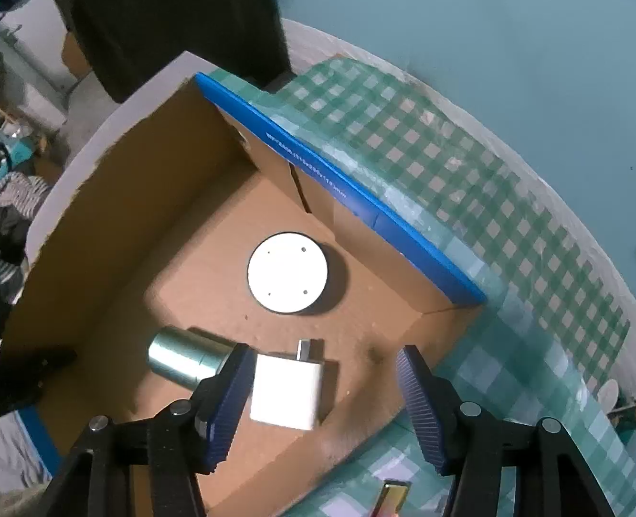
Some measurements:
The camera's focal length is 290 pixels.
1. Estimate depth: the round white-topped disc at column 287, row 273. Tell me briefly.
About 207mm from the camera.
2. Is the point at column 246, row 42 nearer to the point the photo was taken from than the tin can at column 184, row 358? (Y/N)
N
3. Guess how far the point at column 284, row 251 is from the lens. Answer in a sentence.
The camera is 212mm from the point at column 284, row 251.
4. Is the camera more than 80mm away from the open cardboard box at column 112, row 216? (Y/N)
Y
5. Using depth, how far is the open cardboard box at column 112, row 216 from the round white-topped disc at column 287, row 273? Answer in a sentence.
My estimate is 148mm.
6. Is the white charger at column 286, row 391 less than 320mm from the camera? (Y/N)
Y
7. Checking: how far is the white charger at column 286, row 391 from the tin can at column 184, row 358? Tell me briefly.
About 78mm apart.
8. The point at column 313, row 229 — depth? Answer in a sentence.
That's 242mm.
